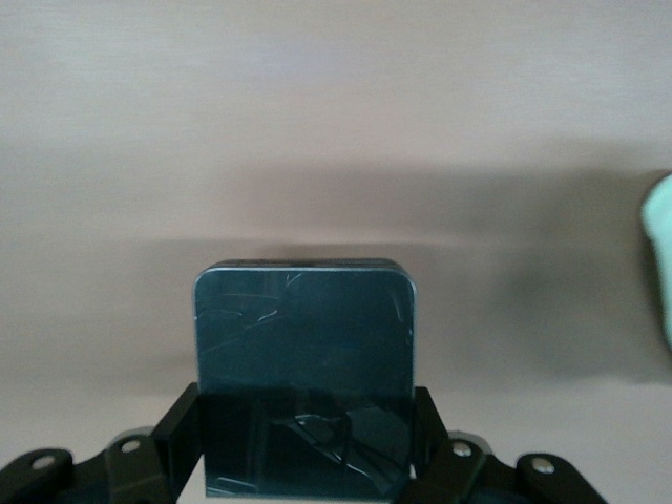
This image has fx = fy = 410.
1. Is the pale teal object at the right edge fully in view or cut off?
It is cut off by the edge of the photo.
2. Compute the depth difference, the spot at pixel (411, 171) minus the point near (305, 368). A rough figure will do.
6 cm
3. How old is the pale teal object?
Can't tell from the photo
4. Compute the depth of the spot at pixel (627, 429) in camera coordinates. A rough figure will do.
26 cm
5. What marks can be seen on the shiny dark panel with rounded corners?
Thin, light scratch-like lines
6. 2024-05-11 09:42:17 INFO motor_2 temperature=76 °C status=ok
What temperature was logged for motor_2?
76 °C
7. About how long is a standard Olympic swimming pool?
A standard Olympic swimming pool is 50 metres long.
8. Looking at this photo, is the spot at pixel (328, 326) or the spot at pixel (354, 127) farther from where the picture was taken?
the spot at pixel (354, 127)
